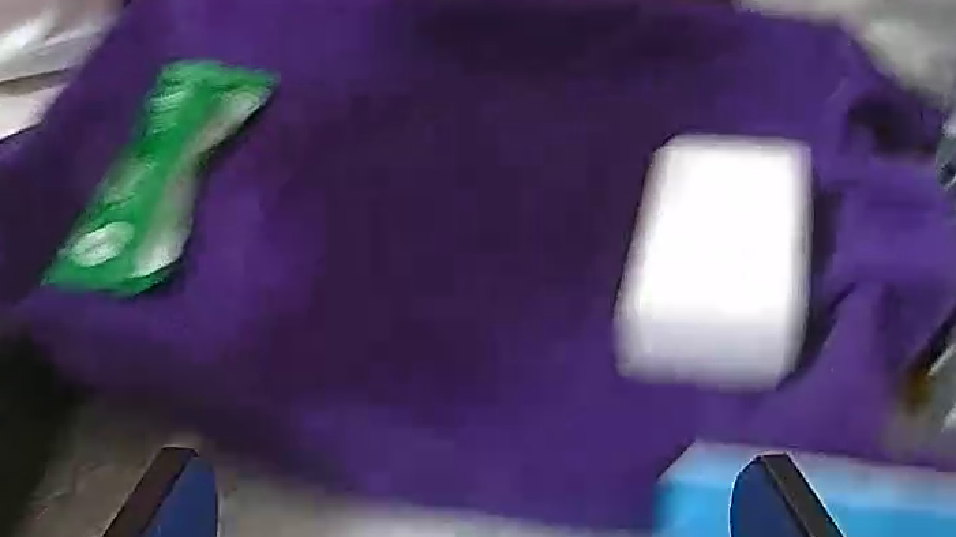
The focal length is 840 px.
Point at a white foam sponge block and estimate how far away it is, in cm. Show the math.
Pixel: (716, 284)
Endpoints: (630, 256), (809, 267)
Apparent size = √((809 - 630)² + (267 - 256)²) = 179 px
Actual size ≈ 5.4 cm
Distance = focal length × actual size / apparent size = 840 × 5.4 / 179 = 25.3 cm
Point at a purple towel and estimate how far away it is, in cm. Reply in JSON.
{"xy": [383, 308], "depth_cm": 28.1}
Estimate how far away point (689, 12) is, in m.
0.323
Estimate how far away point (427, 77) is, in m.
0.348
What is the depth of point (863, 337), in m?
0.222
